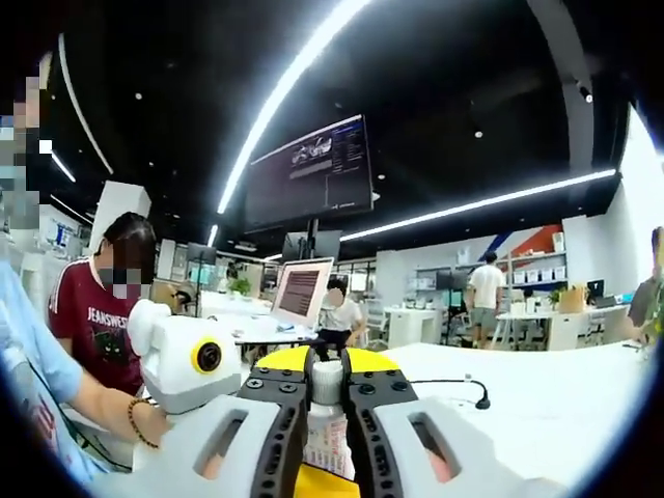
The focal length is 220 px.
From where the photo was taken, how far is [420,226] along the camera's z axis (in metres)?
4.639

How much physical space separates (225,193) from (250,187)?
3164mm

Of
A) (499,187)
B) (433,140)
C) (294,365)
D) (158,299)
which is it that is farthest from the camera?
(158,299)

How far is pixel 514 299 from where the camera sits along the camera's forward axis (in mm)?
2093

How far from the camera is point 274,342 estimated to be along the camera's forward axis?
21.24 inches

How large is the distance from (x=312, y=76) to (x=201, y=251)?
3508mm

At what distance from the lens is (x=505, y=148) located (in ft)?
6.591

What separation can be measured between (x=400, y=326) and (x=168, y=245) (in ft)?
18.906

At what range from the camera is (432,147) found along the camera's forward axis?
2.419 m

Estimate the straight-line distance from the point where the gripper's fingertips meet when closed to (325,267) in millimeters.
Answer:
565

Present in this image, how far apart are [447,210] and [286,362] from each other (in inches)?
162.04

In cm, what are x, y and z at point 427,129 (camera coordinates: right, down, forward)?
(116.6, -141.7, 213.1)

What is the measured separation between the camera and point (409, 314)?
3.113 meters

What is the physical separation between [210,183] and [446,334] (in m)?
5.073

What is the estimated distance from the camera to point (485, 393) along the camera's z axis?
30.1 cm

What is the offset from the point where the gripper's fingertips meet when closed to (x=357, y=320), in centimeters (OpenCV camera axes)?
(30.4, 75.1, 224.8)

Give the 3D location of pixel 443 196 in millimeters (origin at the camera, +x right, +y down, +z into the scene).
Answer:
(2017, -923, 3436)

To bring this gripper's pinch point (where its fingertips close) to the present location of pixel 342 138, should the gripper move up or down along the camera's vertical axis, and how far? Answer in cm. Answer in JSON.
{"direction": "up", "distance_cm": 43.3}

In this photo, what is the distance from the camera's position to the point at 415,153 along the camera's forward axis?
8.462ft

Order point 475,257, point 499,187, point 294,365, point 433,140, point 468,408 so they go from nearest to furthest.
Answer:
1. point 294,365
2. point 468,408
3. point 433,140
4. point 499,187
5. point 475,257

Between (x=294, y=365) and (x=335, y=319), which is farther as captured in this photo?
(x=335, y=319)

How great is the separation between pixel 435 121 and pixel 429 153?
56.4 cm

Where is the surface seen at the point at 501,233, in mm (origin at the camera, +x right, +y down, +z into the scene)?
(4043, -347, 3982)

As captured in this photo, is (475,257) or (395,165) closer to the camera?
(395,165)

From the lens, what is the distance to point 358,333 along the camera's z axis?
90.55 inches

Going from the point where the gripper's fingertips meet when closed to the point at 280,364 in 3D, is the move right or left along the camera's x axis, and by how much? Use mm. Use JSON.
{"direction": "left", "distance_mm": 32}

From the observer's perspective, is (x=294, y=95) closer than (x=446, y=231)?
Yes
